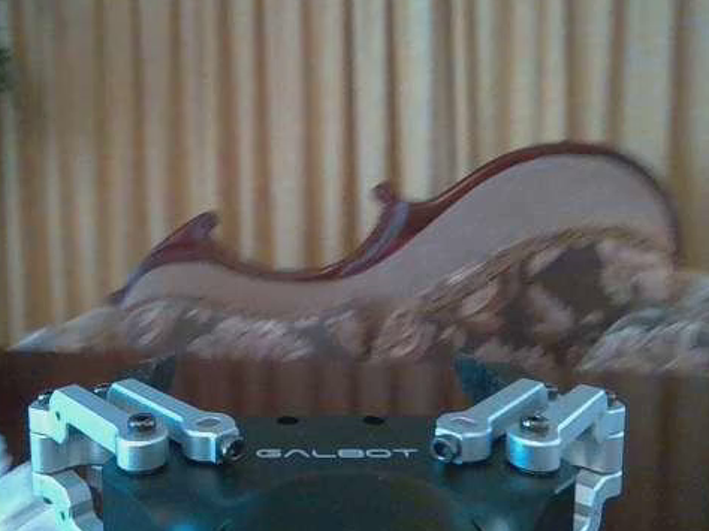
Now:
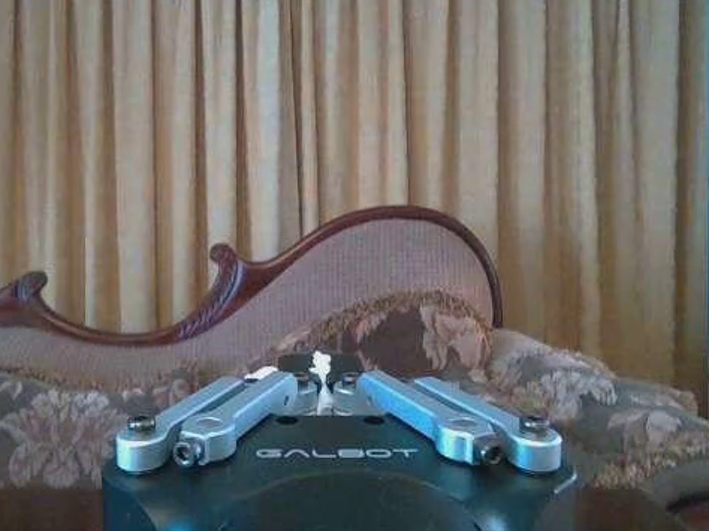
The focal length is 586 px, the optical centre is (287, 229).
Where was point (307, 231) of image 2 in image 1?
[461, 172]
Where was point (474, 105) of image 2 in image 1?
[645, 35]
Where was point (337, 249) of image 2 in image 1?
[503, 186]
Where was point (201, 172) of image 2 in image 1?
[352, 118]
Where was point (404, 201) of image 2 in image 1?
[564, 140]
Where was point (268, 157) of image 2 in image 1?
[420, 100]
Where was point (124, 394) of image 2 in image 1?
[300, 323]
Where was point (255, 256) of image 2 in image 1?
[410, 197]
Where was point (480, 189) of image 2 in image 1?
[650, 126]
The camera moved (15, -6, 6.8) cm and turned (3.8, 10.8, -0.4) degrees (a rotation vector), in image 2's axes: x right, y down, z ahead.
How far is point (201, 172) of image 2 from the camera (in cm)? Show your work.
Match in image 1: (352, 118)
Lens distortion: small
Without the rotation = (352, 118) rotated by (-3.8, -10.8, 0.4) degrees = (242, 158)
Shift in x = 242 - 201 = 41 px
Pixels from centre = 242 - 287 = -45 px
Depth = (focal length · move right - pixels from centre · move ahead) / shift = (586 · 15 - (-45) · 6.8) / 41 = (8790 - (-306)) / 41 = 9096 / 41 = 221.9 cm
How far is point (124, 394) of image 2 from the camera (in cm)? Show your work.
Match in image 1: (300, 323)
Lens distortion: small
Without the rotation = (300, 323) rotated by (-3.8, -10.8, 0.4) degrees = (187, 365)
Shift in x = 187 - 124 = 63 px
Pixels from centre = 187 - 287 = -100 px
Depth = (focal length · move right - pixels from centre · move ahead) / shift = (586 · 15 - (-100) · 6.8) / 63 = (8790 - (-680)) / 63 = 9470 / 63 = 150.3 cm
